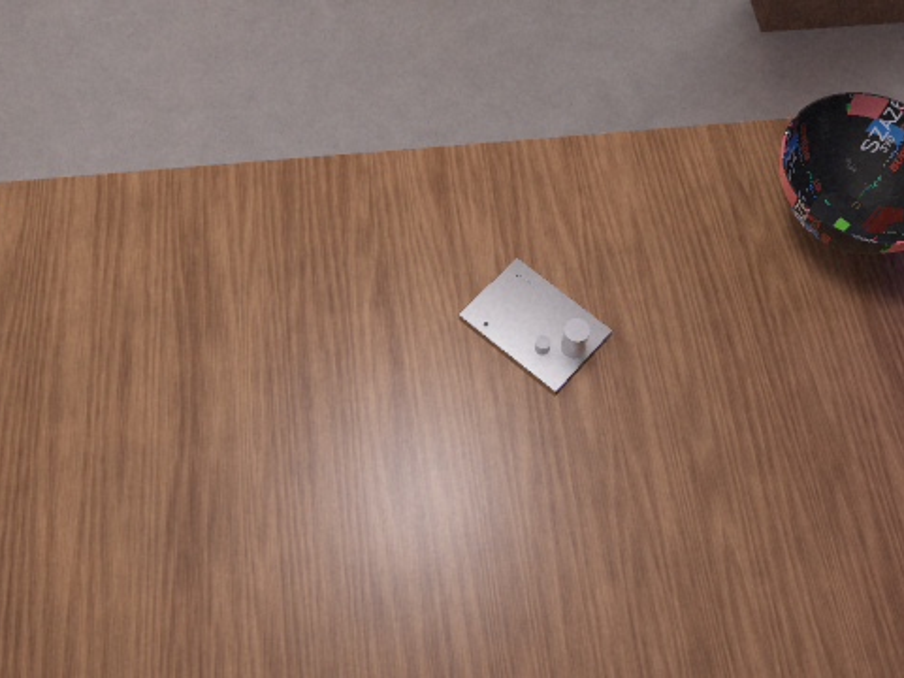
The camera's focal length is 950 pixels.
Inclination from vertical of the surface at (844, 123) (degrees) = 26
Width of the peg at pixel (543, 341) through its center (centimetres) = 1.3
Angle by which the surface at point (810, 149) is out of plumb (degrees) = 34
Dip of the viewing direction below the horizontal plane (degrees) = 64
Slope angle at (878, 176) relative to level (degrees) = 49
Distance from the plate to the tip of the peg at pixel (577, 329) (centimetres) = 3.4
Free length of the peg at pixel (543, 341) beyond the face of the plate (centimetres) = 1.3
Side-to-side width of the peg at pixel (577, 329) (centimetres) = 2.3
